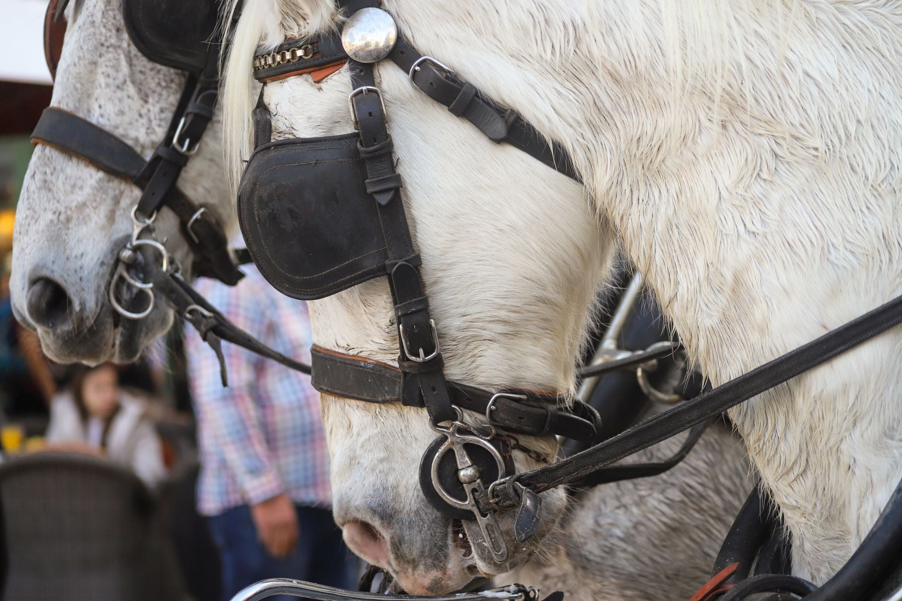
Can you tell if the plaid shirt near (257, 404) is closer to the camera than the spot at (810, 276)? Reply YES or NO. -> NO
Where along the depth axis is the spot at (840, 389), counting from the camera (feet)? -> approximately 3.9 feet
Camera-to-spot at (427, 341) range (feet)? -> approximately 4.3 feet
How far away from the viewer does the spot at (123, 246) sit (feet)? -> approximately 6.0 feet
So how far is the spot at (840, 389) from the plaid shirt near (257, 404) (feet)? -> approximately 5.3 feet
